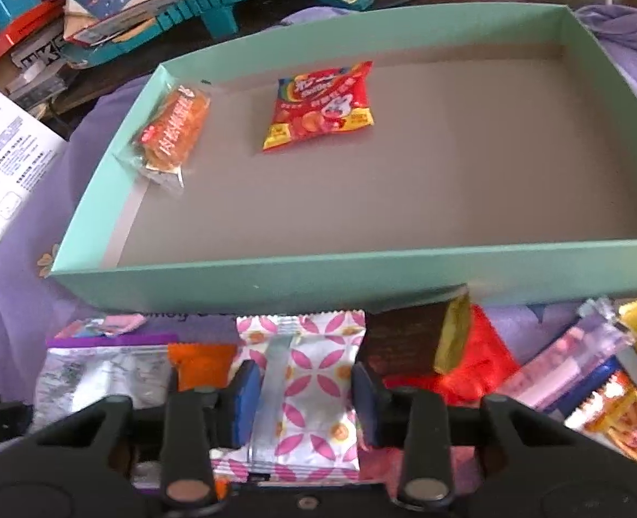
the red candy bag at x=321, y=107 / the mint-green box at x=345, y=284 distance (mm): 162
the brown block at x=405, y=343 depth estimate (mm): 178
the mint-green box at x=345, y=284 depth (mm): 194
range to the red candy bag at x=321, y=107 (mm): 293
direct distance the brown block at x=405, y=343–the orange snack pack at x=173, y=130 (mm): 254
